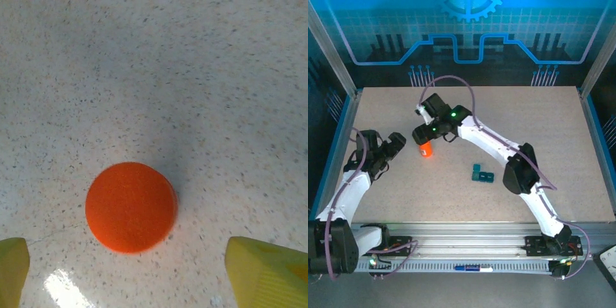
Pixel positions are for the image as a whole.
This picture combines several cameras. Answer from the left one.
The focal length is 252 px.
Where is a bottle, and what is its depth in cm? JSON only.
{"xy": [132, 207], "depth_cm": 13.7}
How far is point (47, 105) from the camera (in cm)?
29.0
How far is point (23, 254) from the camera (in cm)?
9.0
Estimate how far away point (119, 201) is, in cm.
13.9
